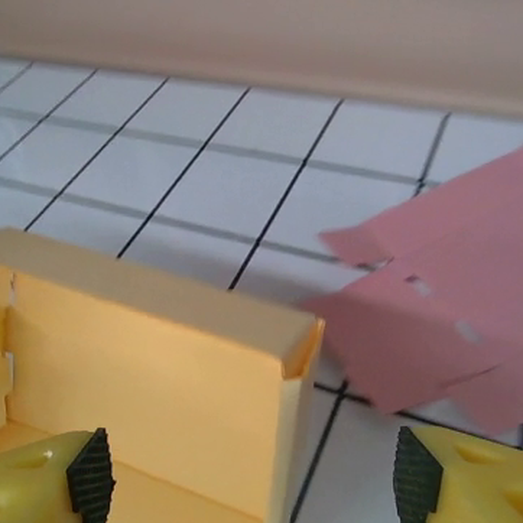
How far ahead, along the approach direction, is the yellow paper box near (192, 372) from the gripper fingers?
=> around 0.117 metres
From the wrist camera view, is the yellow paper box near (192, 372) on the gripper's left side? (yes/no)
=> yes
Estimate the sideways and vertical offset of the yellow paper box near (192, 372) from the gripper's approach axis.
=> 0.021 metres to the left, 0.075 metres down
